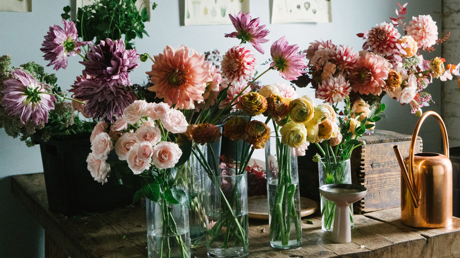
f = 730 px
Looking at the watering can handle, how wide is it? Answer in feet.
0.3 feet
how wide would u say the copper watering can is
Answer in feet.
0.4 feet
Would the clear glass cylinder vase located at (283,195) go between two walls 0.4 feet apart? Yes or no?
yes
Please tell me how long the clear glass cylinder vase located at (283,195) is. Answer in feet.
0.8 feet
